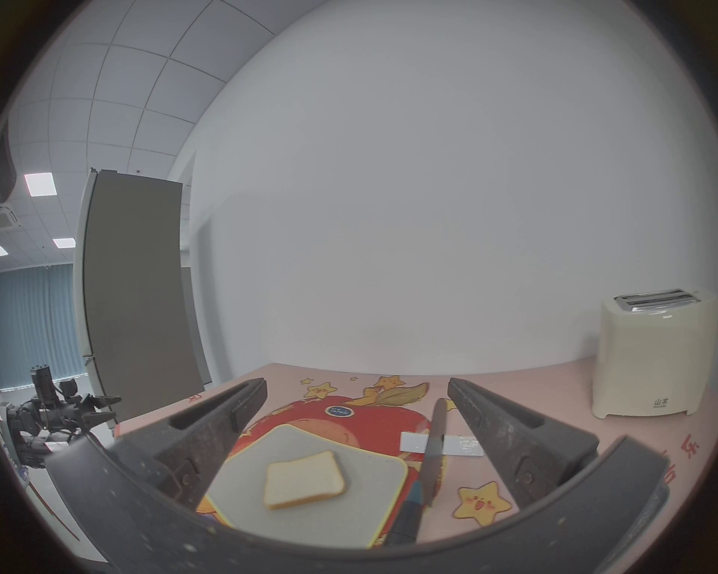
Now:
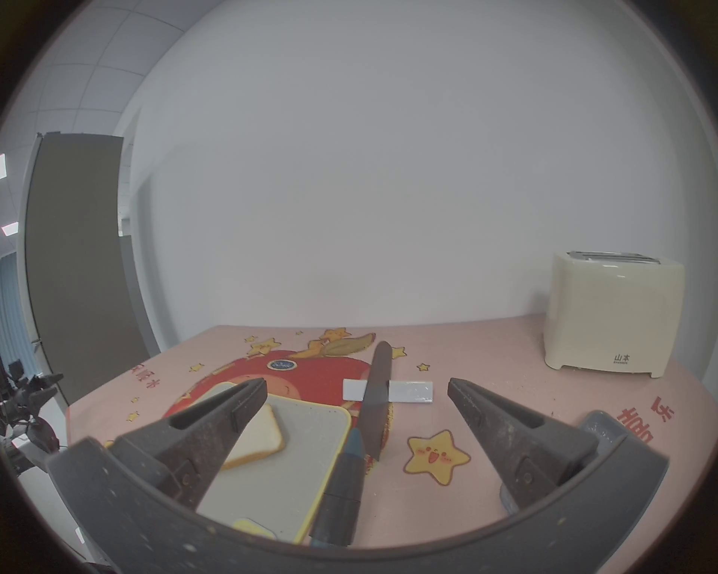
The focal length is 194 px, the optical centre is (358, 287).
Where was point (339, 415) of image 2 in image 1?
[396, 465]
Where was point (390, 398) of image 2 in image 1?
[445, 451]
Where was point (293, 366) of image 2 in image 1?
[350, 413]
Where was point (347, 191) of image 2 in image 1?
[401, 247]
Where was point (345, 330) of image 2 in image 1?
[399, 378]
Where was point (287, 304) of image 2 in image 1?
[343, 350]
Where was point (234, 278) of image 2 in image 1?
[292, 322]
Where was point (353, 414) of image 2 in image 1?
[410, 464]
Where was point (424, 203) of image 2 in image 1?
[474, 256]
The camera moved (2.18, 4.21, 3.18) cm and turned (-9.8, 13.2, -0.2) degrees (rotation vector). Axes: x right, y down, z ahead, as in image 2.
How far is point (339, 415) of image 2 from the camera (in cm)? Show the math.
Match in image 1: (396, 465)
Lens distortion: too large to triangulate
Depth by eye ≈ 21.1 cm
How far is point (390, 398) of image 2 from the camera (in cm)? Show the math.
Match in image 1: (445, 451)
Lens distortion: too large to triangulate
Depth by eye ≈ 21.9 cm
